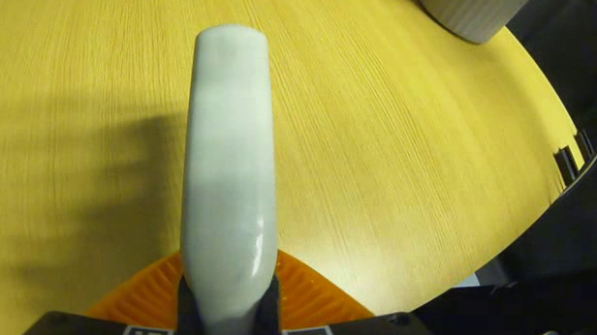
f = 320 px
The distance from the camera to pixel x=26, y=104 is 0.207m.
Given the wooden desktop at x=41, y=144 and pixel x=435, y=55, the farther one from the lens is pixel x=435, y=55.
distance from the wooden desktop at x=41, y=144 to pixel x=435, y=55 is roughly 0.517m
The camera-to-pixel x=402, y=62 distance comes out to 0.384m.
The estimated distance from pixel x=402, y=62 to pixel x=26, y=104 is 0.453m.
